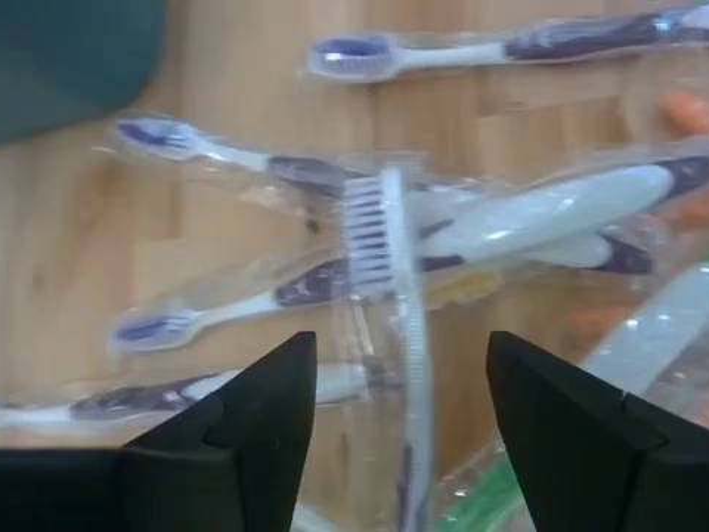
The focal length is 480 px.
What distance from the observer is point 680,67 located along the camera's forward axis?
0.459ft

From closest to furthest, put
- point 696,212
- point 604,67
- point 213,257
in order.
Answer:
1. point 696,212
2. point 604,67
3. point 213,257

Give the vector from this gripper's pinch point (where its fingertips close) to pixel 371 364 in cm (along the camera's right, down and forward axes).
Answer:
(-0.8, 1.1, 4.0)

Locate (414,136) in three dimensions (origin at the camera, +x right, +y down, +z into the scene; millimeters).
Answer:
(20, -43, 159)

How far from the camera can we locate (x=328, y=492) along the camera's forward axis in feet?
0.477

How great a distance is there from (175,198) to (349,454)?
0.365 ft

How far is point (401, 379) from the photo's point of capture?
0.145 meters

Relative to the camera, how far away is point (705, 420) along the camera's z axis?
110 millimetres

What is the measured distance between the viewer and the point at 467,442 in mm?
137

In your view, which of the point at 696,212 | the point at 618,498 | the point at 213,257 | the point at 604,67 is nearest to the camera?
the point at 618,498

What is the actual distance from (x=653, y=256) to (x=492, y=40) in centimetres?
8.7

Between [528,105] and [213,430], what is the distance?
0.446 ft

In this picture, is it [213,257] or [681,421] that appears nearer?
[681,421]

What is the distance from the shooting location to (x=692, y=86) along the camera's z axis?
0.453 ft

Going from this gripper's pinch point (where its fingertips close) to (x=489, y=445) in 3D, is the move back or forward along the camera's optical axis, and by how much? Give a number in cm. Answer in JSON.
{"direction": "forward", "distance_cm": 2.5}

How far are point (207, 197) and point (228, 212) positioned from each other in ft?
0.036

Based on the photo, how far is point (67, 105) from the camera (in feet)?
0.614

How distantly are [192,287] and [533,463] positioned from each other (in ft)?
0.425

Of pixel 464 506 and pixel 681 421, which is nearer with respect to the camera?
pixel 681 421

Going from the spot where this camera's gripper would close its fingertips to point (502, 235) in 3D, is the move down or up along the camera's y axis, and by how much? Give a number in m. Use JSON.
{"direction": "up", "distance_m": 0.028}

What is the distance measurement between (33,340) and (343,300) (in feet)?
0.416

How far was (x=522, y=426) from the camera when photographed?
0.085 metres

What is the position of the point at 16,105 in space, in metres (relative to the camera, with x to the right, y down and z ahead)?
(-0.126, -0.060, 0.181)

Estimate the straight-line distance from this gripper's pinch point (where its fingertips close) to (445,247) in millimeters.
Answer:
31

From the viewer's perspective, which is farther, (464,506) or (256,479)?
(464,506)

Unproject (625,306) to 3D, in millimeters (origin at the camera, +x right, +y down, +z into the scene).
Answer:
(76, 11, 131)

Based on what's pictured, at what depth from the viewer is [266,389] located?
0.074 metres
